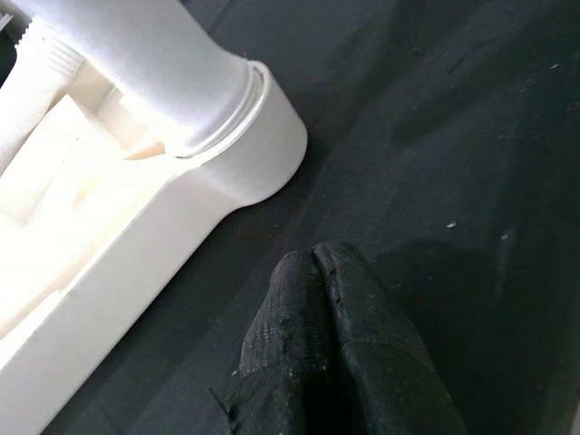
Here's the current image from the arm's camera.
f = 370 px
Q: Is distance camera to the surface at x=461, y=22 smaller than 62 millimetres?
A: No
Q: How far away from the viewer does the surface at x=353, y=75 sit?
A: 166 millimetres
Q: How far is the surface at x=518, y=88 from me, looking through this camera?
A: 124 millimetres
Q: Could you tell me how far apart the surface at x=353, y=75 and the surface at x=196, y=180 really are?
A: 87 millimetres
